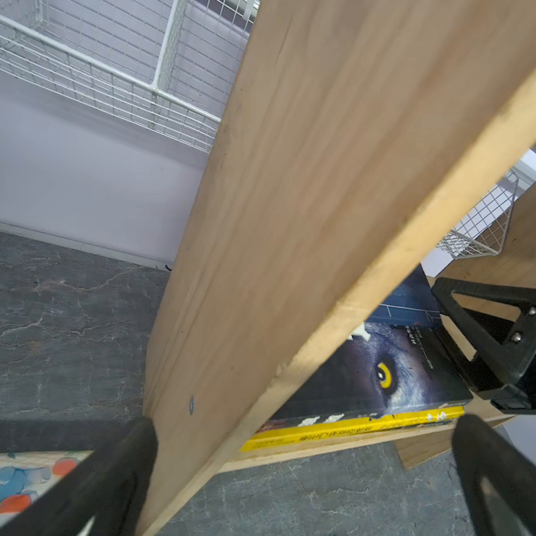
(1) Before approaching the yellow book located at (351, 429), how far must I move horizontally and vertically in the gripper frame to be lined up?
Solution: Move the gripper 4 centimetres right and 9 centimetres down.
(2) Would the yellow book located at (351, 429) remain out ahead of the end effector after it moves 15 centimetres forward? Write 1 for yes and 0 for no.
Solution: 0
